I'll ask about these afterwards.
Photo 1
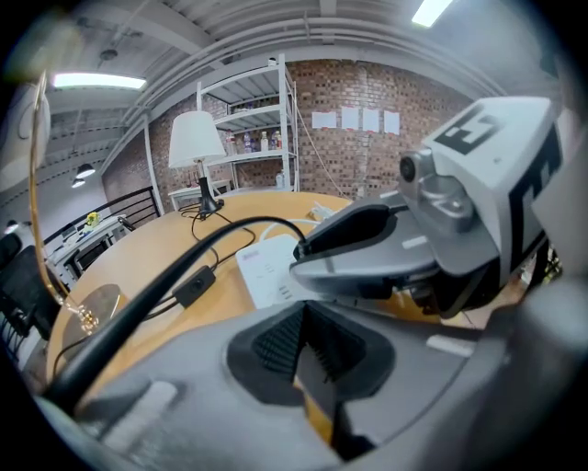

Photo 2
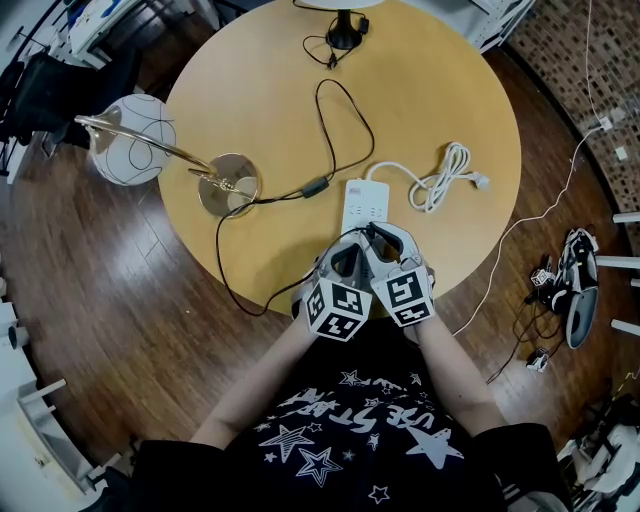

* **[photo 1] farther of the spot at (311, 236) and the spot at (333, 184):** the spot at (333, 184)
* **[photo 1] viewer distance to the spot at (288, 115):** 1145 mm
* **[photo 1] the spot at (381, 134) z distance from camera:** 1307 mm
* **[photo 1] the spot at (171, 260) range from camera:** 203 mm
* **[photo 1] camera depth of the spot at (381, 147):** 1385 mm
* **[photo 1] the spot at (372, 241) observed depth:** 76 mm
